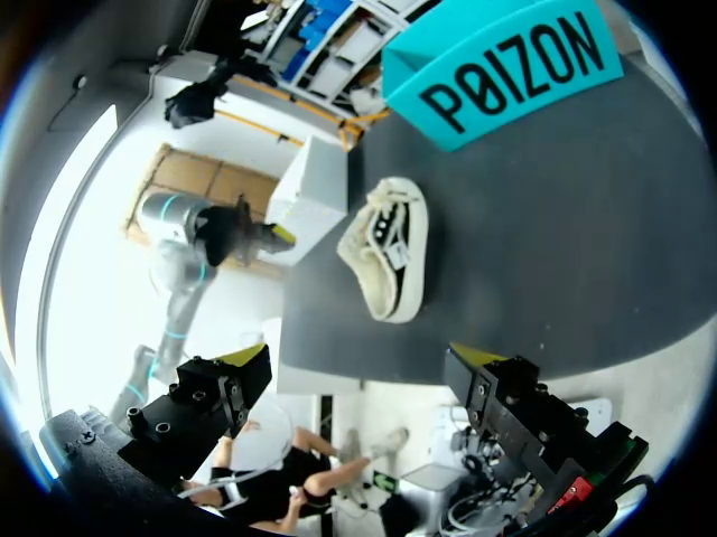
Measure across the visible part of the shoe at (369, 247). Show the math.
Physical size ≈ 13.7 cm
Opposite edges: (339, 245), (425, 252)
Apparent size = √((425 - 339)² + (252 - 245)²) = 86 px
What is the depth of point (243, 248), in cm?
36.8
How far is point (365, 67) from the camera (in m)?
1.83
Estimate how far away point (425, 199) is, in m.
0.39
